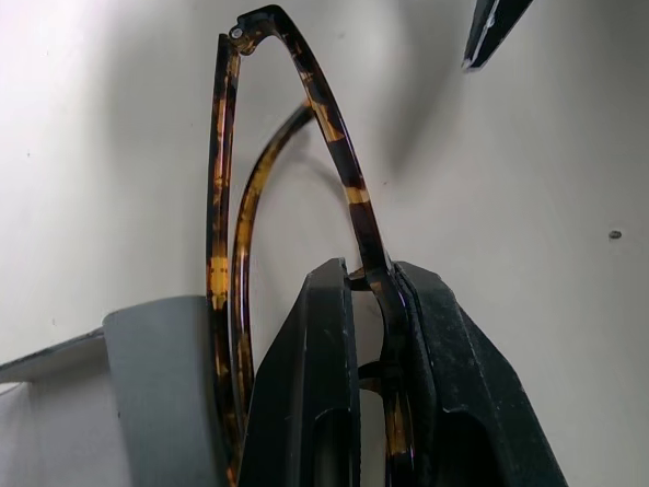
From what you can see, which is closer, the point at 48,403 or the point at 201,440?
the point at 201,440

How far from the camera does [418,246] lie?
0.113m

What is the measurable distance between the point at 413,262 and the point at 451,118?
42 millimetres

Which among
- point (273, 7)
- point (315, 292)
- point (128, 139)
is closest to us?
point (315, 292)

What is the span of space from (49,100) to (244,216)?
0.093m

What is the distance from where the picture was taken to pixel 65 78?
15.4 centimetres

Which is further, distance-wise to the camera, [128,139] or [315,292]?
[128,139]

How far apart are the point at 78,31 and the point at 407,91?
0.124 meters

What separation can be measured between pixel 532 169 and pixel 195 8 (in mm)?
122

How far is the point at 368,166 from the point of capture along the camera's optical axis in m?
0.121

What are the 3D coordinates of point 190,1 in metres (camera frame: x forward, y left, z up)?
(0.149, 0.046, 0.084)

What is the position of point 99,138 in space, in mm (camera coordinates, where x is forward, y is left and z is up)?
(144, 75, 35)

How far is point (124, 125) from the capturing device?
14.3 centimetres

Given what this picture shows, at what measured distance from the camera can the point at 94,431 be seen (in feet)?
0.394

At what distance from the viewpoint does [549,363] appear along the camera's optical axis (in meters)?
0.101

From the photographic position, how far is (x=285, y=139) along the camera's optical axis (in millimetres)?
126

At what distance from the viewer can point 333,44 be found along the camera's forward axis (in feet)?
0.431

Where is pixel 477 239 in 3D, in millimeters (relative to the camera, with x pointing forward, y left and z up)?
(110, -39, 1)

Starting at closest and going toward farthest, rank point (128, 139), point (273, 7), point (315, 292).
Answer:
point (315, 292)
point (273, 7)
point (128, 139)

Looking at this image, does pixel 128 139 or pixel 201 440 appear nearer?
pixel 201 440

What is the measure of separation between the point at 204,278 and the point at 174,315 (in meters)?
0.020

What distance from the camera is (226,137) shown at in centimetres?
12.2

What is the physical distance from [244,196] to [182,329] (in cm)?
4.2
